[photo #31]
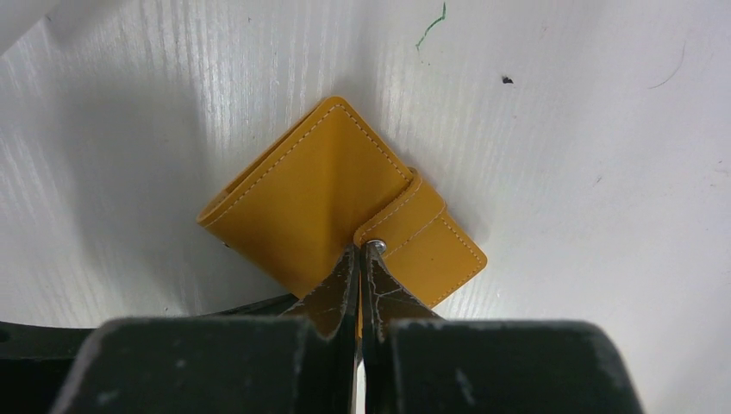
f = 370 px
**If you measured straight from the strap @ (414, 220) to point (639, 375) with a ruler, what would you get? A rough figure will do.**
It's about 22 centimetres.

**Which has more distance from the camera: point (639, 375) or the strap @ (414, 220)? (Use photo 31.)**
Point (639, 375) is further.

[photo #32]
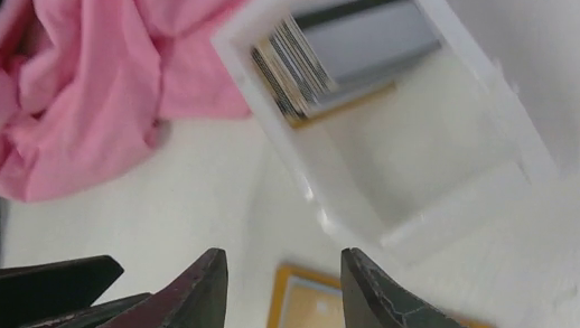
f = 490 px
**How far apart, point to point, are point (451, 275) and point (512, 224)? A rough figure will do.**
Around 5 centimetres, point to point.

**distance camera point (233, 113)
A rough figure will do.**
Roughly 38 centimetres from the viewpoint.

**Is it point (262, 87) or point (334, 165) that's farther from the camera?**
That would be point (334, 165).

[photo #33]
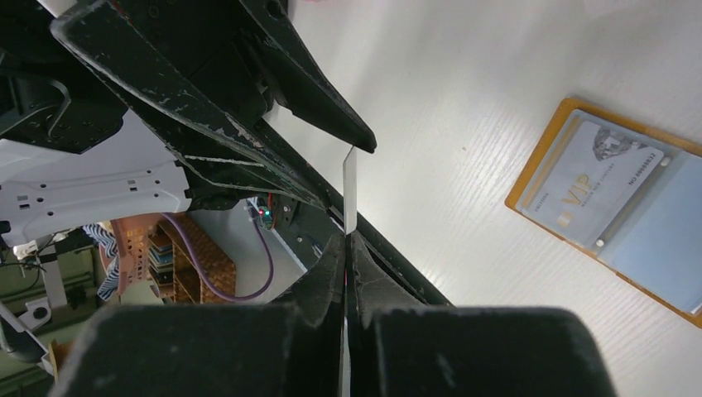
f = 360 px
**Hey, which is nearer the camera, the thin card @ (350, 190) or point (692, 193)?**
That would be the thin card @ (350, 190).

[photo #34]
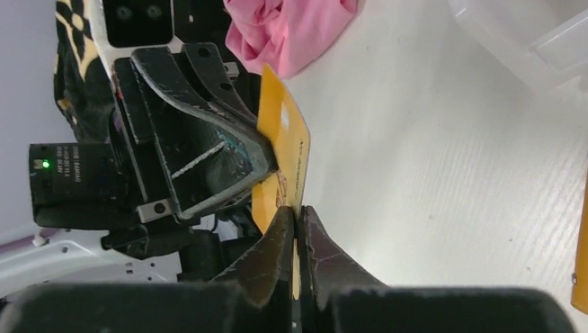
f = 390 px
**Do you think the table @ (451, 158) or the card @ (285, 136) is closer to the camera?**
The card is in front.

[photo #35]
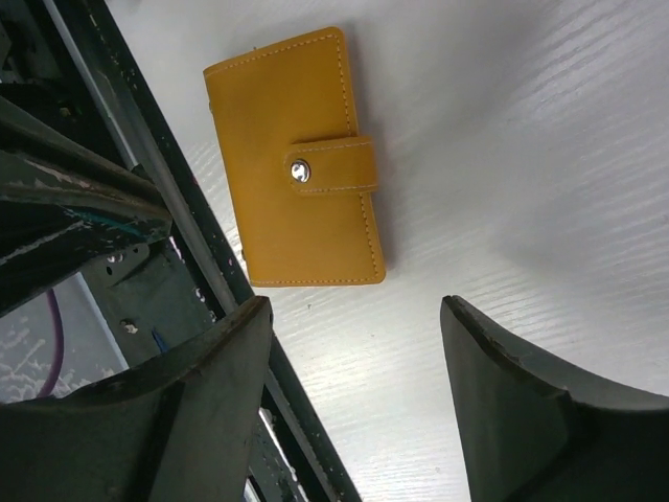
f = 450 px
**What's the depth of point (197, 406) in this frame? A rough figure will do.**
Maybe 8 centimetres.

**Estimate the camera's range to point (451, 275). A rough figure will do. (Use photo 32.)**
32 centimetres from the camera.

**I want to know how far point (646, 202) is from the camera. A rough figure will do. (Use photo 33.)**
It's about 25 centimetres away.

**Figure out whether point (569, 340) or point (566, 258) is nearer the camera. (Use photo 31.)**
Point (569, 340), it seems.

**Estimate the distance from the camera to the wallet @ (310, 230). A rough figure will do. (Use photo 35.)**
Roughly 20 centimetres.

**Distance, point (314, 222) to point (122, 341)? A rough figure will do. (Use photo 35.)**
It comes to 21 centimetres.

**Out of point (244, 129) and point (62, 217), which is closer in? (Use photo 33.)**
Point (244, 129) is nearer.

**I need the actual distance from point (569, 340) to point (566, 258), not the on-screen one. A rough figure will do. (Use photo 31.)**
Approximately 18 centimetres.

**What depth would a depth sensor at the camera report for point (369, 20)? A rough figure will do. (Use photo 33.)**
I'd say 41 centimetres.

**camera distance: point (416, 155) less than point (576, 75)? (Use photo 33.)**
No.

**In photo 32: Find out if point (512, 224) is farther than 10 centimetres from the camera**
Yes.

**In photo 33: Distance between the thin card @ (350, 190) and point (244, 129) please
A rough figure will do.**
Just about 5 centimetres.

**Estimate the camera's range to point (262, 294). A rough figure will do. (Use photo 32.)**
Close to 38 centimetres.

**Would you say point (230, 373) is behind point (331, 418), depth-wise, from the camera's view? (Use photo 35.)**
No.

